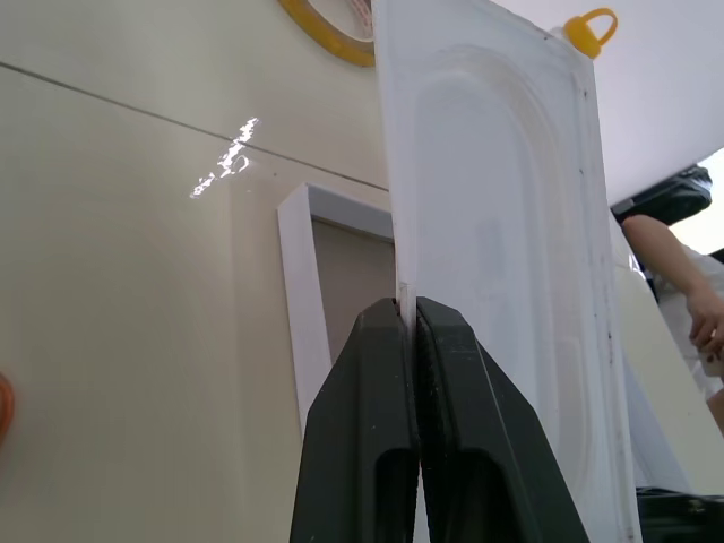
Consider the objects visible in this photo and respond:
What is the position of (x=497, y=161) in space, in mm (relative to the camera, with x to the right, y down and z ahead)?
(45, -38, 147)

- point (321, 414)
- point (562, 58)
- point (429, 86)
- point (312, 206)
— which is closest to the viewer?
point (321, 414)

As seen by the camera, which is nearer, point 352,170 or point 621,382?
point 621,382

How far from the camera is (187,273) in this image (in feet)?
0.520

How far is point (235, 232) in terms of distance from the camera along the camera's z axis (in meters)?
0.180

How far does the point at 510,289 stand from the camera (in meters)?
0.140

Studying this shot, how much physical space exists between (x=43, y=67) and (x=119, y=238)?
7.0 cm

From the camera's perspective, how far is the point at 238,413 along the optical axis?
149 millimetres

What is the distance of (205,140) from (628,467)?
0.201 m

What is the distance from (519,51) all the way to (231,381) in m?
0.150

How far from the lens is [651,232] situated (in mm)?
964

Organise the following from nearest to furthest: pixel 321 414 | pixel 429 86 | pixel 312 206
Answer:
pixel 321 414 → pixel 429 86 → pixel 312 206

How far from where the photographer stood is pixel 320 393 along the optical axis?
0.231 feet

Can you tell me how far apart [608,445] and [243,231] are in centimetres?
15.2

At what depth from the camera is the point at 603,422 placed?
0.143 meters

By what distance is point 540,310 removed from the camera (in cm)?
14.4

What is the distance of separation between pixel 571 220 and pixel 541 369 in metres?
0.054

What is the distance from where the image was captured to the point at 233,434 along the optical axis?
14.4 cm

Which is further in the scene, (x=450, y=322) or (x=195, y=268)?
(x=195, y=268)

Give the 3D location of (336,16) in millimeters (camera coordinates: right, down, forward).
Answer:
(-18, -186, 316)

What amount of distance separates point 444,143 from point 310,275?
77 mm

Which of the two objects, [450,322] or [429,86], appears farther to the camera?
[429,86]

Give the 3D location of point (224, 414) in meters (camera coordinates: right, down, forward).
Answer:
(-0.045, 0.045, 0.145)
